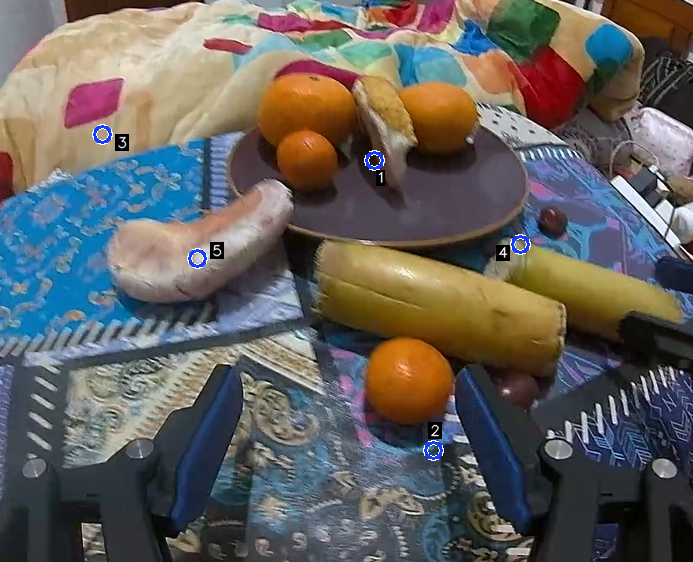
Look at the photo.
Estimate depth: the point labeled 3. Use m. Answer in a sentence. That's 0.406 m.
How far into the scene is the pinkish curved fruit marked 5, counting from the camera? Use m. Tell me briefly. Roughly 0.165 m.
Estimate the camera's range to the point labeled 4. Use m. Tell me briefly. Approximately 0.171 m.
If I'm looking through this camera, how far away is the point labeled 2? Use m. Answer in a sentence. It's 0.136 m away.
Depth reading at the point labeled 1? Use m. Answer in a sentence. The depth is 0.261 m.
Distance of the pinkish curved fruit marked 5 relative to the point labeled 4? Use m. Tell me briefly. approx 0.148 m
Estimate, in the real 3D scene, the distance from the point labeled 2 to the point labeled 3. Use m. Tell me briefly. Roughly 0.506 m in a straight line.
